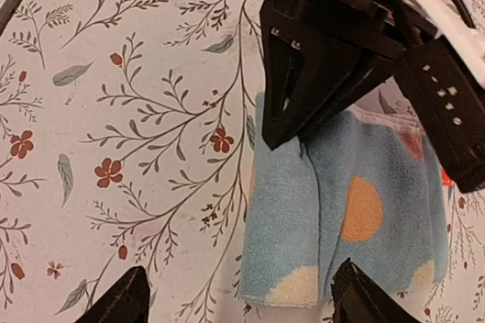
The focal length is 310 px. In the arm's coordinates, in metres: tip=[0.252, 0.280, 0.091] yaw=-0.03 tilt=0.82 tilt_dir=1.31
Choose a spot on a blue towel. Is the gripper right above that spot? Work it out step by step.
Blue towel: at (356, 193)
Spot straight below the gripper: (206, 260)
Error right in the image: about 0.093 m
Error up in the image: about 0.038 m
Image right, in the arm's axes = (cos(yaw), sin(yaw)) = (cos(-0.03), sin(-0.03)) = (1.000, -0.030)
Image up, in the arm's axes = (-sin(yaw), cos(yaw)) = (0.030, 1.000)
Move = error right * image right + error up * image up = 0.093 * (1.000, -0.030) + 0.038 * (0.030, 1.000) = (0.094, 0.035) m
Target = tip + move = (0.252, 0.280) + (0.094, 0.035) = (0.346, 0.315) m
Length of the move = sqrt(0.094^2 + 0.035^2) = 0.100 m
Lined up (within 0.02 m)? 0.100 >= 0.02, so no
